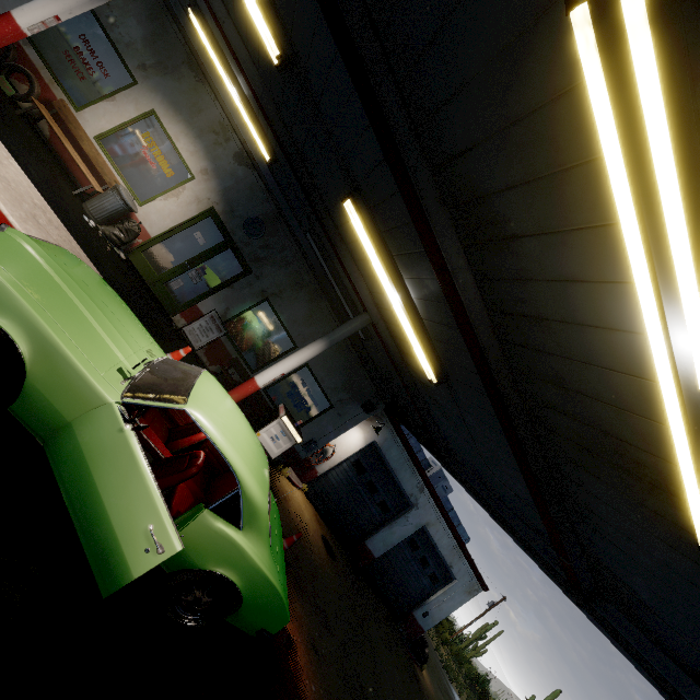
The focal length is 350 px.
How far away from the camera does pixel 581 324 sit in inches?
91.4

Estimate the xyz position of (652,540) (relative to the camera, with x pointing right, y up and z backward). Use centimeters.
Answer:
(251, -158, -290)

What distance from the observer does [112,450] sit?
2.94 metres

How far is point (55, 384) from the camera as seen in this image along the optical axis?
113 inches

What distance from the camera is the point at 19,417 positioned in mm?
2924

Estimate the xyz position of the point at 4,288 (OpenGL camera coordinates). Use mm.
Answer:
(-2700, 483, -2738)

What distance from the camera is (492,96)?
1994 mm

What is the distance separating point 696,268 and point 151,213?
34.2 feet

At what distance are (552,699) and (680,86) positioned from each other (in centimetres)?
4829

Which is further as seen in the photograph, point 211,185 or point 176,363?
point 211,185

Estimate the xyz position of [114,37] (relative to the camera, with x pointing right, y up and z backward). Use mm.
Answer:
(-5435, 7200, -8070)

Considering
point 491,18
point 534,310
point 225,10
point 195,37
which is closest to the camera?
point 491,18

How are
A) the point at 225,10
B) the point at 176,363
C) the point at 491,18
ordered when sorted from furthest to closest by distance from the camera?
the point at 225,10 > the point at 176,363 > the point at 491,18

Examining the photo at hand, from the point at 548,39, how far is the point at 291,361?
5.74m

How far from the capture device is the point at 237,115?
28.9 feet

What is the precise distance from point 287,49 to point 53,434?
4.59 metres

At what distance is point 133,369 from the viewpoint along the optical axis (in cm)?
376

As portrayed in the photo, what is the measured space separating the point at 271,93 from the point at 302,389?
759 cm

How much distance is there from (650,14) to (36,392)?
419 cm

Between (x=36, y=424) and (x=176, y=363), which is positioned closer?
(x=36, y=424)

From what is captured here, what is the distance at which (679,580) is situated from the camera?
2.86 meters

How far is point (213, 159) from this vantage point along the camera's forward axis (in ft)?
29.7

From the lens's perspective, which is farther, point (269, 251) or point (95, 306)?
point (269, 251)
